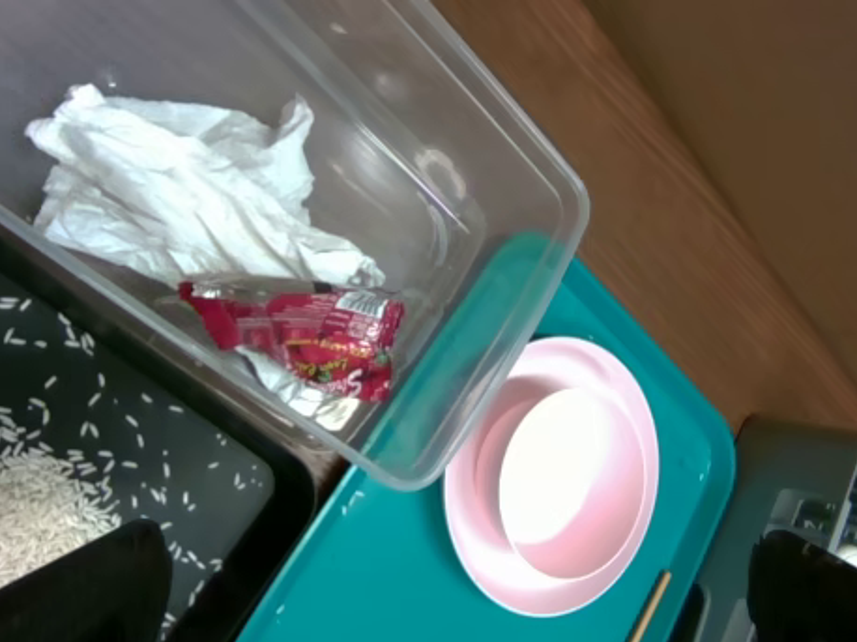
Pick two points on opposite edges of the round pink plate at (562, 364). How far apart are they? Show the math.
True size: about 18.3 cm
Edge pixels: (486, 594), (630, 374)
Size in pixels = sqrt((630 - 486)^2 + (594 - 374)^2) = 263 px
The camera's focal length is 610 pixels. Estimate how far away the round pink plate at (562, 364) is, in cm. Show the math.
Distance = focal length * true size / size in pixels = 610 * 18.3 / 263 = 42.4 cm
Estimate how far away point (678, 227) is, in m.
0.52
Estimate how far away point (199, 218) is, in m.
0.27
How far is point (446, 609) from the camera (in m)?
0.39
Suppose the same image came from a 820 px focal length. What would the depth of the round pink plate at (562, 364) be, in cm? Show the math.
Distance = focal length * true size / size in pixels = 820 * 18.3 / 263 = 57.1 cm
